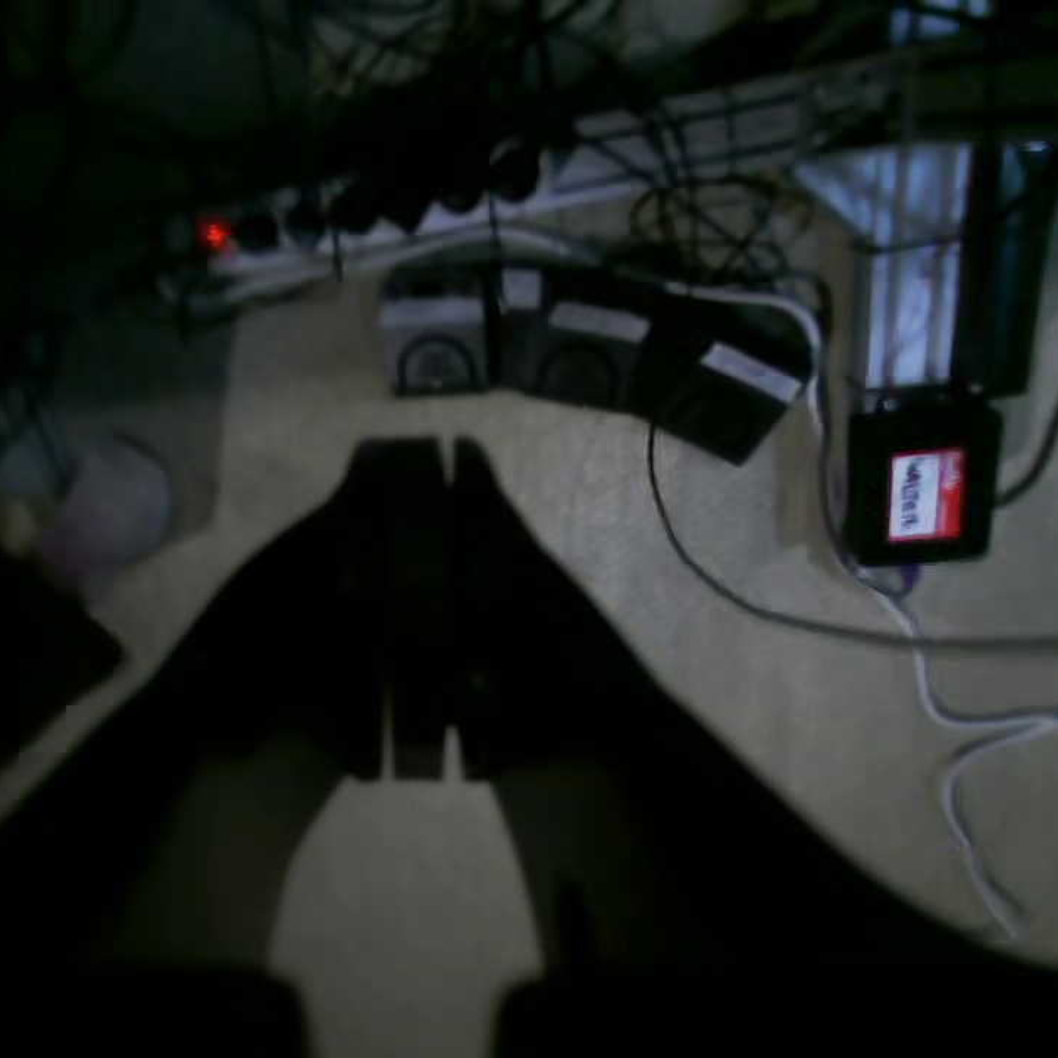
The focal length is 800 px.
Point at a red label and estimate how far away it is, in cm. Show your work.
Location: (925, 492)
Edge pixels: (926, 450), (926, 541)
Apparent span = 541 - 450 = 91 px
True span ≈ 7.3 cm
Distance = focal length * true span / apparent span = 800 * 7.3 / 91 = 64.2 cm
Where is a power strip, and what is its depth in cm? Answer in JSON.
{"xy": [396, 221], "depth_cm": 61.4}
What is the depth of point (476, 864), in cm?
89.9
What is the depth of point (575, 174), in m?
0.615
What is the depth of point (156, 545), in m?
0.879
